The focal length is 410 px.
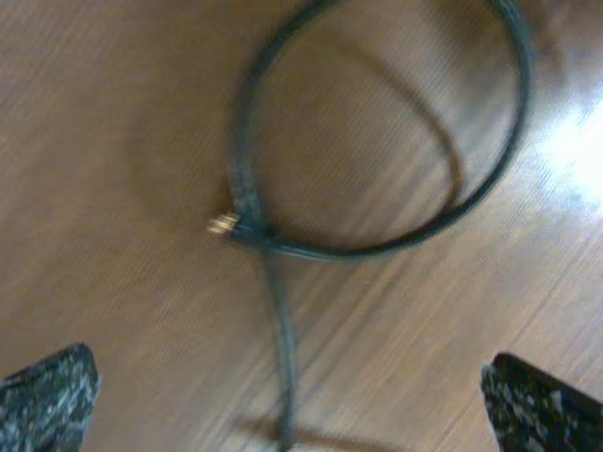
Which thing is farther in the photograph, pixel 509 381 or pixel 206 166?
pixel 206 166

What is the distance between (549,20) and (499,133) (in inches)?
2.23

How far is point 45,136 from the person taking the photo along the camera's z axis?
0.591 feet

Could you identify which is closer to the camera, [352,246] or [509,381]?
[509,381]

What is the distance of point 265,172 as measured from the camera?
0.189 meters

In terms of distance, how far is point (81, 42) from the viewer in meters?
0.176

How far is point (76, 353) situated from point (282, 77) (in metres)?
0.142

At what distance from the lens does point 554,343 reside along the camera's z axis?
0.210 m

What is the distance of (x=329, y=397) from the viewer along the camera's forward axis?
0.670ft

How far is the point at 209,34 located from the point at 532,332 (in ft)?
0.700

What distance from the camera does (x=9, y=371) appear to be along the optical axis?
19.1cm

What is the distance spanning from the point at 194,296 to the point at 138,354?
0.129 feet

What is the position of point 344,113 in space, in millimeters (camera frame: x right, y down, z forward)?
(20, -52, 188)

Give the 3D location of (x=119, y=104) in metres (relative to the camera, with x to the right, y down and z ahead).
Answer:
(-0.081, -0.054, 0.181)

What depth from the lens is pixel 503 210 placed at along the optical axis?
0.199 m

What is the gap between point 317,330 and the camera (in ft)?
0.655

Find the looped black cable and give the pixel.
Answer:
(255,232)
